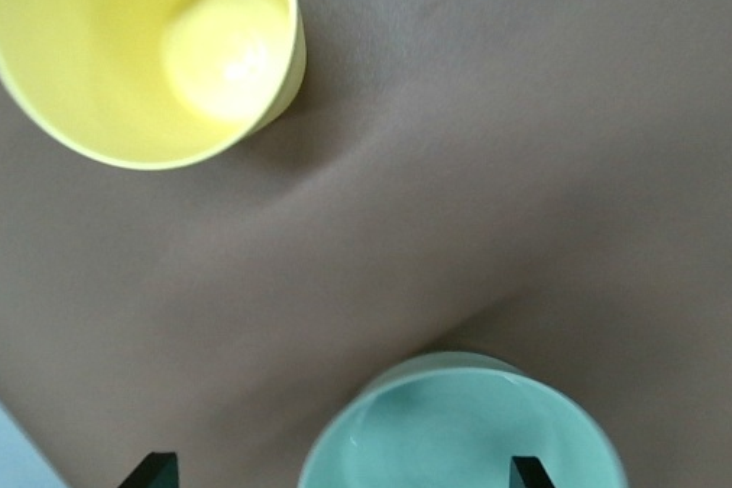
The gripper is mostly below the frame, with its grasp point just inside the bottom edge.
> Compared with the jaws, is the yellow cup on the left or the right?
left
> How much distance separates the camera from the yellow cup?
about 193 mm
